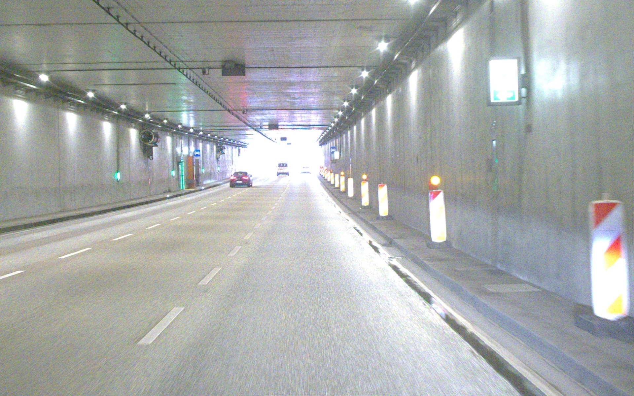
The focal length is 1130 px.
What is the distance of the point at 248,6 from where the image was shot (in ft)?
77.8

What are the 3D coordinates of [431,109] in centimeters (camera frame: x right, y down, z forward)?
(294, -213, 2852)

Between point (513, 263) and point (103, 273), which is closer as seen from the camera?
point (513, 263)

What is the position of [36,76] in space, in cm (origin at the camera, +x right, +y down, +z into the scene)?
(-959, -402, 3894)

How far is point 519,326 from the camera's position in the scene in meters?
11.3

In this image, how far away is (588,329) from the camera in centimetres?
1031

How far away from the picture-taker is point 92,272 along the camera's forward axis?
731 inches

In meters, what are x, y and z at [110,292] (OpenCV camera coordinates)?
(-2.81, 1.34, 15.55)

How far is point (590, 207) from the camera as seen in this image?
12.2 metres

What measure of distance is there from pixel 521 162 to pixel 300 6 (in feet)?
29.2

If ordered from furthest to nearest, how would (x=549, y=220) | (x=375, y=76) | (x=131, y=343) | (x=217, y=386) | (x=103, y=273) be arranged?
1. (x=375, y=76)
2. (x=103, y=273)
3. (x=549, y=220)
4. (x=131, y=343)
5. (x=217, y=386)

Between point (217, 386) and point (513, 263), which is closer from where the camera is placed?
point (217, 386)

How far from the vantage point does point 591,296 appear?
12.1 metres

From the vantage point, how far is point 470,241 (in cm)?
2144

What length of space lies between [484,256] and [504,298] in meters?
6.26

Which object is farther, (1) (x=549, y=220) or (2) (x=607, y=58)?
(1) (x=549, y=220)

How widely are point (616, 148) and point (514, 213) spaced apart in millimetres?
5909

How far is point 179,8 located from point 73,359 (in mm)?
15247

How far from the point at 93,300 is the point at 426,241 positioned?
1194 centimetres

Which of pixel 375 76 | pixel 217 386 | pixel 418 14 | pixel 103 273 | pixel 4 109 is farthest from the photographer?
pixel 375 76

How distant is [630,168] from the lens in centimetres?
1072

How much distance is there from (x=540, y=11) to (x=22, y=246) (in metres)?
14.7

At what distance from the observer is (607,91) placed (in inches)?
451
